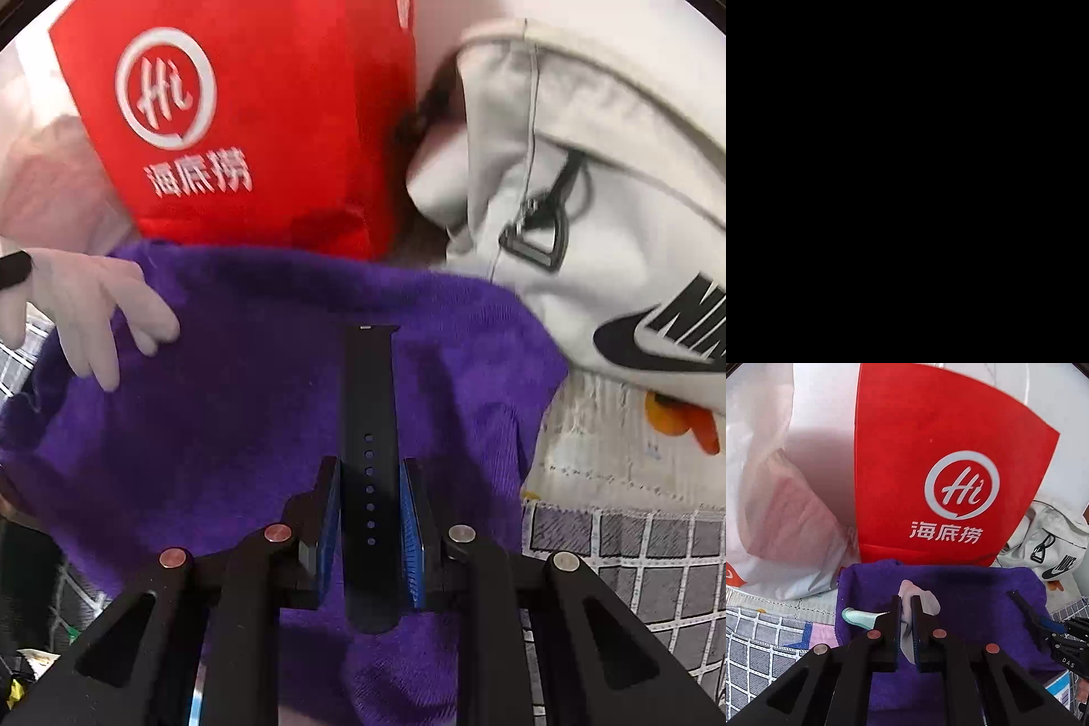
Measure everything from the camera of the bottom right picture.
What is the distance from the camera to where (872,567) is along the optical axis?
223mm

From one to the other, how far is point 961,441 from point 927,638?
0.159 metres

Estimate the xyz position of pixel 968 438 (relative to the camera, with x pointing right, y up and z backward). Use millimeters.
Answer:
(57, 100, -131)

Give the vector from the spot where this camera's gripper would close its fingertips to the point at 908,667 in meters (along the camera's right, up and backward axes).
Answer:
(0.004, -0.103, -0.041)

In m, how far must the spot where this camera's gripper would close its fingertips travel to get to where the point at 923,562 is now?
0.131

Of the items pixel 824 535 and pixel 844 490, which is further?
pixel 844 490

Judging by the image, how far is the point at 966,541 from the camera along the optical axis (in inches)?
9.02

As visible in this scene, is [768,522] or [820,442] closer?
[768,522]

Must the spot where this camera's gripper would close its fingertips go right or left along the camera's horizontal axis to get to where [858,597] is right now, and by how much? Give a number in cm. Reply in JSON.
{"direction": "left", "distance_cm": 6.1}

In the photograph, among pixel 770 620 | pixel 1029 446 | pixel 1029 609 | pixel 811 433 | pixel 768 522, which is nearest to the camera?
pixel 768 522

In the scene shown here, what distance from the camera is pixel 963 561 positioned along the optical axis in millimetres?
259

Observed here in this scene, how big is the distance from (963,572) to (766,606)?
30.6 centimetres

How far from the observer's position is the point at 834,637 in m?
0.181

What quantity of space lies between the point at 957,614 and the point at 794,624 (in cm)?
23.2

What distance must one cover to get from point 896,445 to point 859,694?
17.1 cm

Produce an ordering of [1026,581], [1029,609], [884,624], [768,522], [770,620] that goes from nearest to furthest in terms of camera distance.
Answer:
[884,624]
[768,522]
[770,620]
[1029,609]
[1026,581]

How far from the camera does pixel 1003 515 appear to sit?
20.1 cm

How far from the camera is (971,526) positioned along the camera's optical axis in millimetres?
210

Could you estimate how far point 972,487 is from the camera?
0.558 feet

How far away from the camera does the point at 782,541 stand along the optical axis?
5.02 inches

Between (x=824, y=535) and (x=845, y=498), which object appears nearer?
(x=824, y=535)

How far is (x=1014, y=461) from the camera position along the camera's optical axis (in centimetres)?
14.5

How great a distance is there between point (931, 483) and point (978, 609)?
200mm

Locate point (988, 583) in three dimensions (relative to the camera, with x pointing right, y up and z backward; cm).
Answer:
(14.0, -6.6, -26.8)

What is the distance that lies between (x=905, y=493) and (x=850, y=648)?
0.496 ft

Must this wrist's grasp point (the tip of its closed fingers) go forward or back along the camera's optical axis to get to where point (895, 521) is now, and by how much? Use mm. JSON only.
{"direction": "forward", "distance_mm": 75}

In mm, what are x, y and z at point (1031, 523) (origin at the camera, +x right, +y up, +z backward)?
(219, 41, -247)
